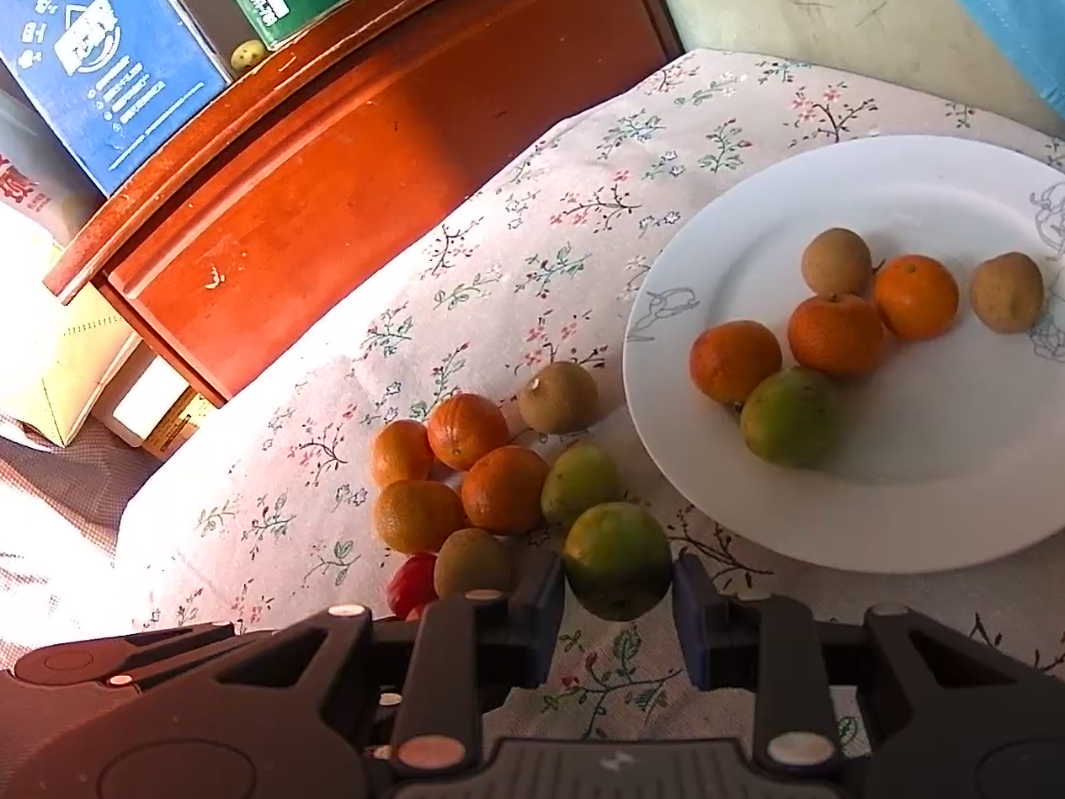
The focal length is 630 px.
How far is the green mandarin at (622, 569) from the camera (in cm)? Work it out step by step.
Real span ≈ 2.7 cm
Endpoints: (588, 509), (647, 611)
Apparent span = sqrt((647 - 588)^2 + (611 - 509)^2) = 118 px
Distance = focal length * real span / apparent span = 630 * 2.7 / 118 = 14.4 cm
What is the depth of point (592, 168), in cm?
36.6
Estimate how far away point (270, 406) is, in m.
0.365
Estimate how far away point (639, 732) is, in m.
0.165
